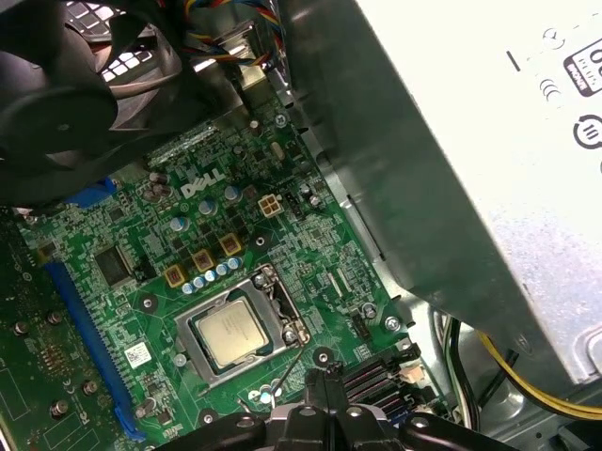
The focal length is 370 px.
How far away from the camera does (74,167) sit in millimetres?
159

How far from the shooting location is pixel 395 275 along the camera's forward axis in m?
0.22

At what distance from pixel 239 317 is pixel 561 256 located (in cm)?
16.7

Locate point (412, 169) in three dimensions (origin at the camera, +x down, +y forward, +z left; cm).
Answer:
(-1.5, 9.4, -2.8)

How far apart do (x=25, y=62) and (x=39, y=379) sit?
0.14 m

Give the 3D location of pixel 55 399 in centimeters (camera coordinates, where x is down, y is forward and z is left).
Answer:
(7.8, 16.9, 11.2)

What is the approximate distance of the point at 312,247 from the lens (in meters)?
0.21

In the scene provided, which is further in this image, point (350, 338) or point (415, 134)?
point (350, 338)

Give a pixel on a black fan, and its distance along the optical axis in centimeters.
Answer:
[56,93], 10.8 centimeters

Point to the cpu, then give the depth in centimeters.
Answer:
(230,332), 20.8 centimeters

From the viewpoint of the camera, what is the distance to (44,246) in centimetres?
22.0

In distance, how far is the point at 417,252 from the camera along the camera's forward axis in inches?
5.32

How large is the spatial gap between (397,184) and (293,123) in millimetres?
125

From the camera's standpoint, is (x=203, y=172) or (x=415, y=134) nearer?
(x=415, y=134)

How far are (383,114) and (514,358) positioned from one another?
0.19 m

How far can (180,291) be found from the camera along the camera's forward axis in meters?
0.22

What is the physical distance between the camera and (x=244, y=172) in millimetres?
217

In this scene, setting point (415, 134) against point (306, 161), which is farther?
point (306, 161)

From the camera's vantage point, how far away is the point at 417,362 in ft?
0.66

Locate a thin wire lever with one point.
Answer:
(286, 373)

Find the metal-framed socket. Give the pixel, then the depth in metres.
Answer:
(199, 363), 0.212 metres

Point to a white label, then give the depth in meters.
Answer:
[570, 105], 0.071 meters
